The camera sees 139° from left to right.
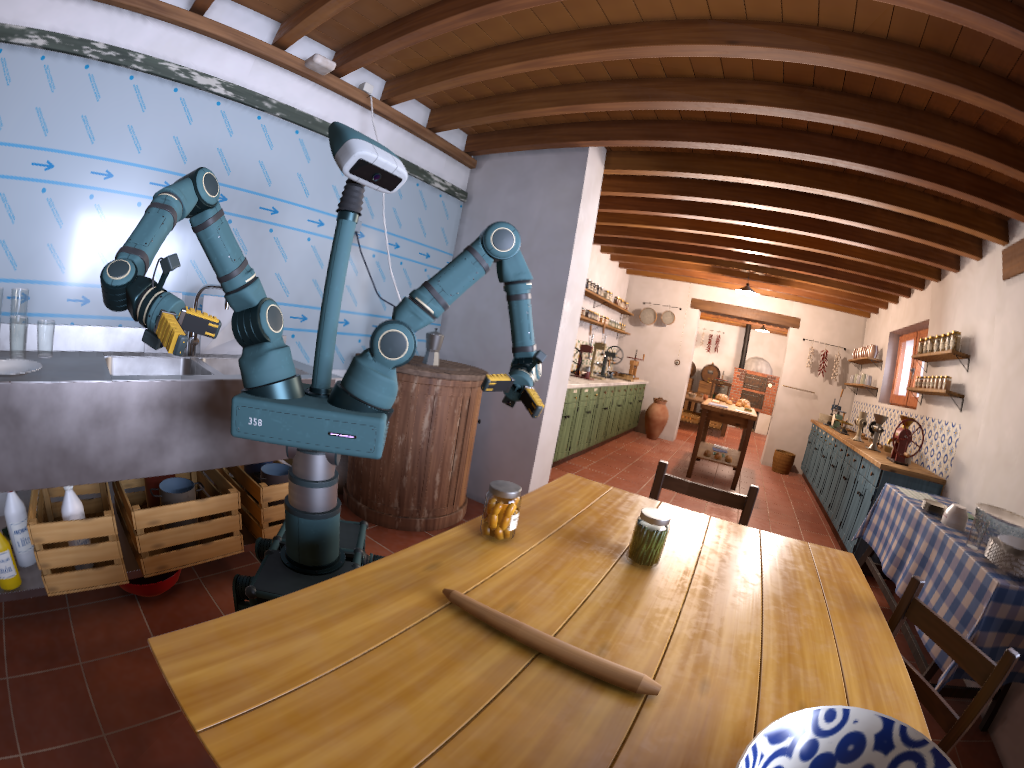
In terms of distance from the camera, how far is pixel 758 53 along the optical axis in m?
1.08

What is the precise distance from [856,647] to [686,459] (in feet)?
16.80

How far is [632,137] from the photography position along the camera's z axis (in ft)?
7.13

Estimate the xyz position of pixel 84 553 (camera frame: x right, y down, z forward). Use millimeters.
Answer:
(-1337, 530, 748)

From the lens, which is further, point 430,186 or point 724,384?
point 724,384

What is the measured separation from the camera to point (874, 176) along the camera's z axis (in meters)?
1.72

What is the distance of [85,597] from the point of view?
0.88m

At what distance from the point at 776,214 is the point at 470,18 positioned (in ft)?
9.22

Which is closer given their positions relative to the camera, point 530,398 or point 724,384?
point 530,398

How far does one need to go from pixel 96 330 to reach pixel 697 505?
4372 millimetres

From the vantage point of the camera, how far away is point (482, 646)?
51.0cm

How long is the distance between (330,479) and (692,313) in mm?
6290

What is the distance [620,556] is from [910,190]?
2890mm

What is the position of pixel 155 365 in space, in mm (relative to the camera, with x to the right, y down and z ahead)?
(-1465, -76, 1296)

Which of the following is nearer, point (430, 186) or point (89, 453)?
point (89, 453)

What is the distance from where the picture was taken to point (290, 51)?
1.50 m

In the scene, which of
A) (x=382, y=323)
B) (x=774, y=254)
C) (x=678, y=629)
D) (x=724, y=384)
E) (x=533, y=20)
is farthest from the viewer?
(x=724, y=384)

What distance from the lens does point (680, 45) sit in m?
1.21

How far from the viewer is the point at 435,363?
2397mm

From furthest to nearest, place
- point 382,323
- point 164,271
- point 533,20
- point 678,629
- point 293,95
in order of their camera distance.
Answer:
point 293,95 → point 533,20 → point 382,323 → point 678,629 → point 164,271

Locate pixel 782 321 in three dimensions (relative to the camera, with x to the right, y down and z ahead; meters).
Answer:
(4.092, -0.946, 5.424)

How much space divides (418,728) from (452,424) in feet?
6.61

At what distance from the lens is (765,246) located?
11.742 ft
